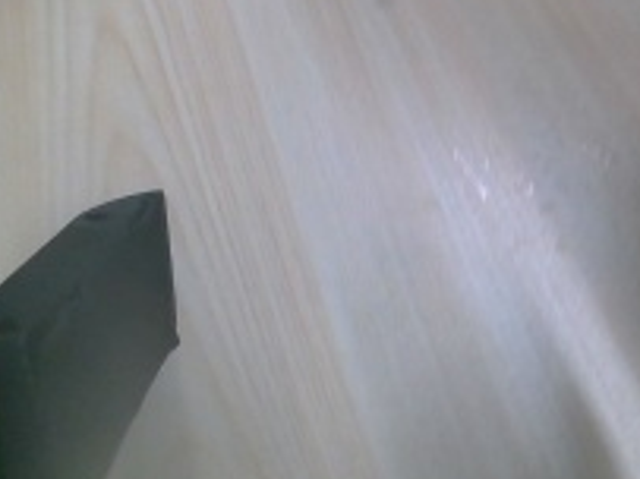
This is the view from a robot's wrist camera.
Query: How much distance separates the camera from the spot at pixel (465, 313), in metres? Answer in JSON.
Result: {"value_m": 0.151}
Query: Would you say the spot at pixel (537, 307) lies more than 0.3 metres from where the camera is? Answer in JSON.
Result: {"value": false}
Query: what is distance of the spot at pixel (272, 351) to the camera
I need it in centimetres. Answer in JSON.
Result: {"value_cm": 15.4}
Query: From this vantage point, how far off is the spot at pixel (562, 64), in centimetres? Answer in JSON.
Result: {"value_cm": 17.2}
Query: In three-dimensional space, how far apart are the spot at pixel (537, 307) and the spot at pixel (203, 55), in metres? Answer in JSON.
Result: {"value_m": 0.112}
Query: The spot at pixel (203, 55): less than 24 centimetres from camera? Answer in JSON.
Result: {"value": true}
